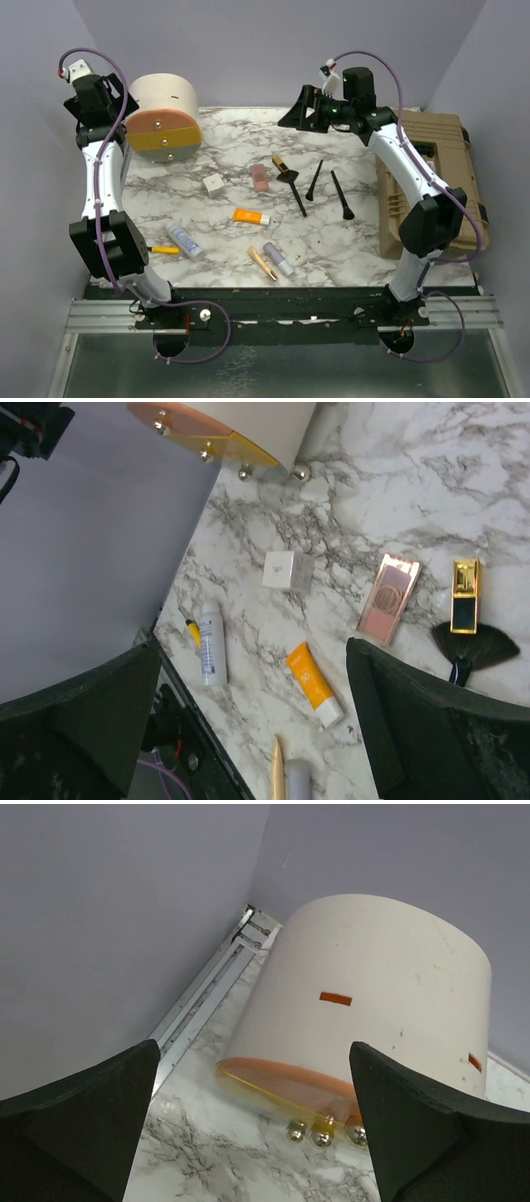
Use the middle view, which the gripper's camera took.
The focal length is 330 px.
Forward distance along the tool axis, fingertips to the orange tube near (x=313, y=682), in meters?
0.12 m
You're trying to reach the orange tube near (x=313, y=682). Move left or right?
right
